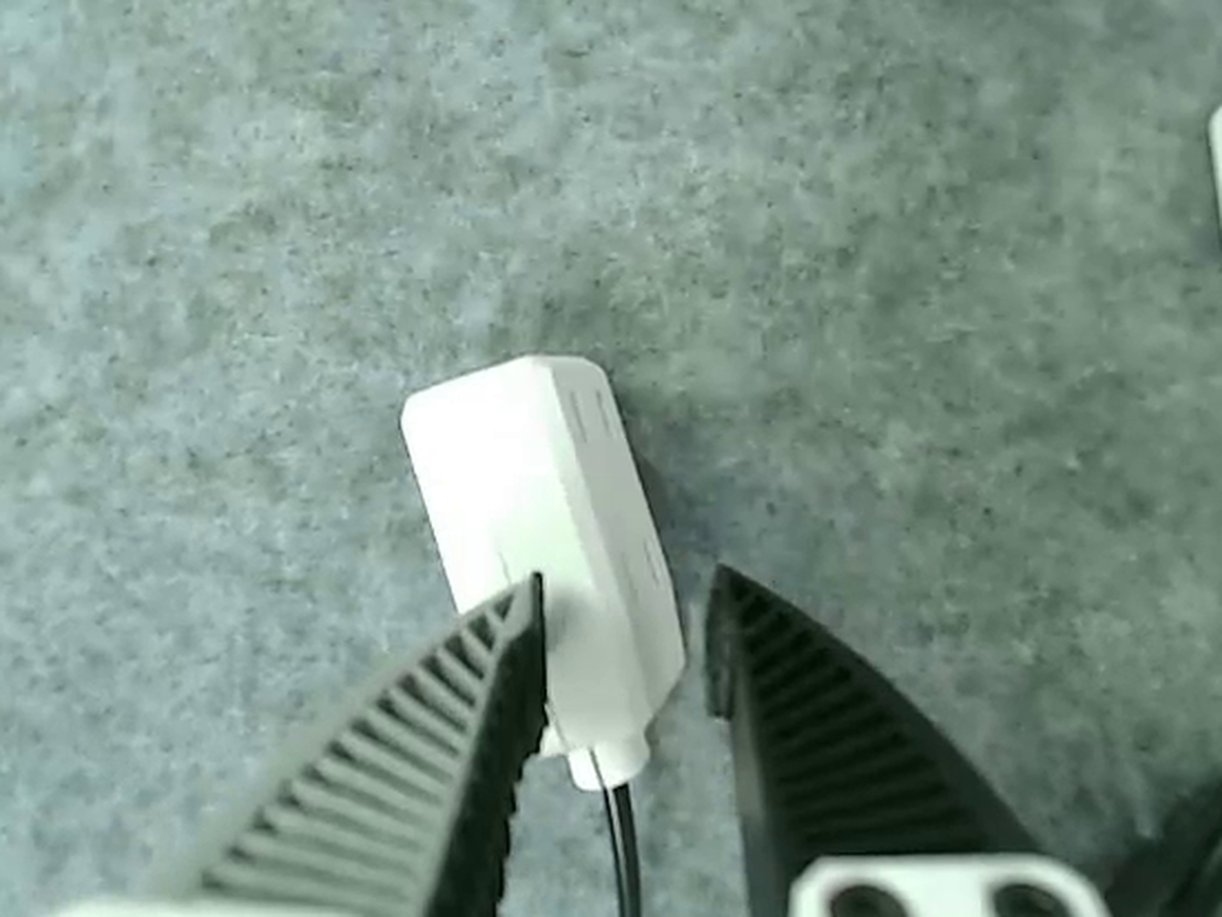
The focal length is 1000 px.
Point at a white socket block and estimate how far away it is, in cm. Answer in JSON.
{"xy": [541, 492], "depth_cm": 12.9}
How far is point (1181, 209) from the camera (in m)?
0.146
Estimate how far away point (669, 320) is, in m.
0.150
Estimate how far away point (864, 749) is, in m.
0.096
